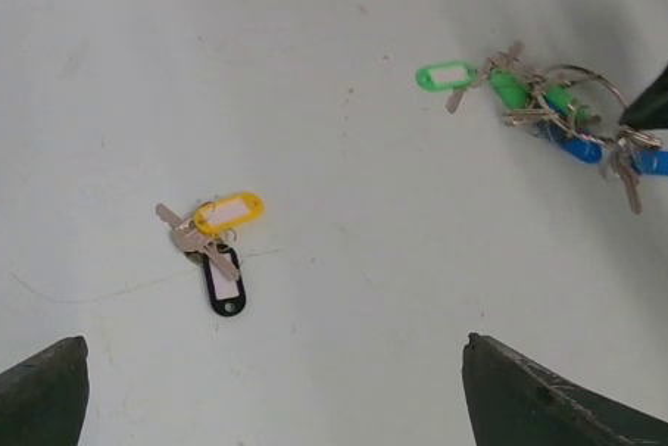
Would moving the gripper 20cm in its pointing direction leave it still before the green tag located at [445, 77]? Yes
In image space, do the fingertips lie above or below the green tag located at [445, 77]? Below
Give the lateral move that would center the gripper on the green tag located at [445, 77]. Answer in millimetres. right 130
